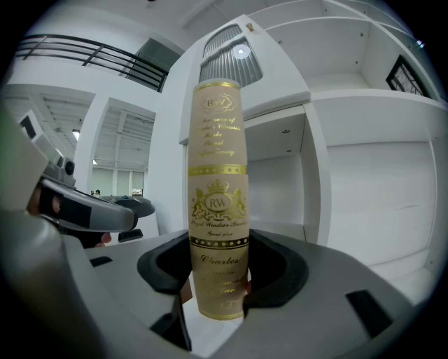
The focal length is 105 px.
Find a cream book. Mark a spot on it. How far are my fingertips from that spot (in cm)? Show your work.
Where the fingertips would meet: pixel (217, 227), depth: about 10.7 cm
Cream book: pixel (218, 196), depth: about 6.4 cm
Ahead = object depth - fingertip depth = 6.4 - 10.7 = -4.3 cm
Right of the fingertips: about 0.4 cm
Down from the fingertips: about -4.1 cm
Distance = sqrt(ahead^2 + right^2 + down^2) = sqrt((-4.3)^2 + 0.4^2 + (-4.1)^2) = 6.0 cm
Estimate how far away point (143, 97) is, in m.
1.219
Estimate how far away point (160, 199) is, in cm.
95.1
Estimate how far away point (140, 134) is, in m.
2.171
